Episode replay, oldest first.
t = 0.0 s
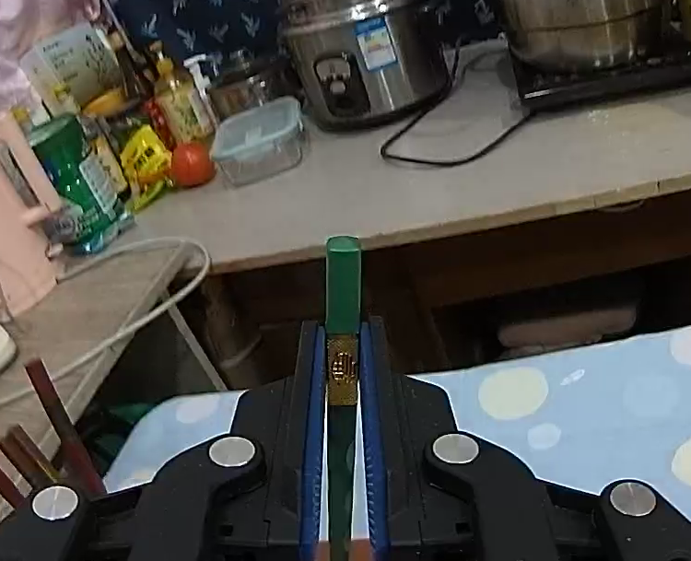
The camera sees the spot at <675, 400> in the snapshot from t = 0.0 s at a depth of 35.5 cm.
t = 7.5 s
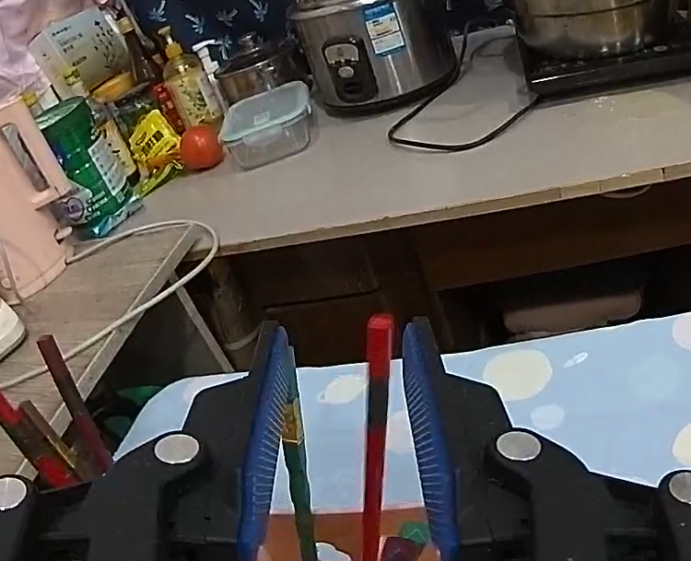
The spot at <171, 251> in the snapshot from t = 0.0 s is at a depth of 70.5 cm.
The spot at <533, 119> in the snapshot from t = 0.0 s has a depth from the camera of 72.5 cm.
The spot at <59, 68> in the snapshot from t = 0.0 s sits 99.5 cm from the camera.
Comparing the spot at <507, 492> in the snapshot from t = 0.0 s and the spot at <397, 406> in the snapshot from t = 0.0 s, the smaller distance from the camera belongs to the spot at <507, 492> in the snapshot from t = 0.0 s.
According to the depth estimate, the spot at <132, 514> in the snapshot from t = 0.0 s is 7.3 cm from the camera.
